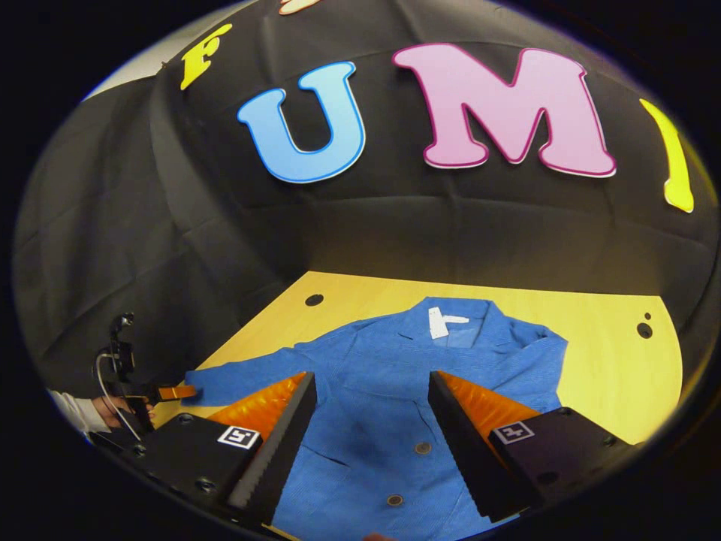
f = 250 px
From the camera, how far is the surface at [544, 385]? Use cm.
~24.3 cm.
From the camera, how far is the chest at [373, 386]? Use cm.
~35.6 cm.
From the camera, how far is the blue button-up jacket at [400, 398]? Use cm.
~31.9 cm.
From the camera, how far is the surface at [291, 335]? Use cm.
~55.4 cm.
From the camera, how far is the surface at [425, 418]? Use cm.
~27.1 cm.
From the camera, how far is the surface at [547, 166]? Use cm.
~28.2 cm.
